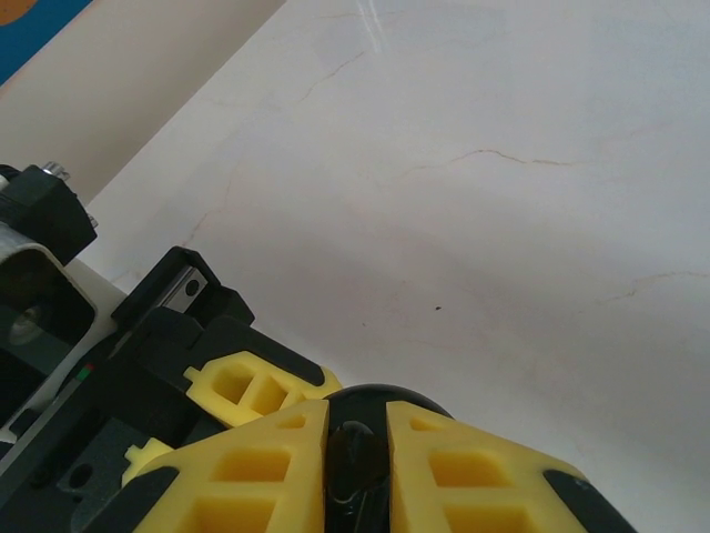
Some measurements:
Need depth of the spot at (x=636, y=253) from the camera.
About 0.271 m.
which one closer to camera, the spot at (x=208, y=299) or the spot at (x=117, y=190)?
The spot at (x=208, y=299).
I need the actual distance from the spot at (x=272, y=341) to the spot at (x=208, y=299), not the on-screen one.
About 0.046 m.
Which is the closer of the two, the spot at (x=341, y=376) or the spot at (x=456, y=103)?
The spot at (x=341, y=376).
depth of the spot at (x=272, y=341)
About 0.133 m.
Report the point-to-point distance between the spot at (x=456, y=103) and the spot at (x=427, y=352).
About 0.230 m.
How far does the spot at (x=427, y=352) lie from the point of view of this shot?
About 0.291 m.
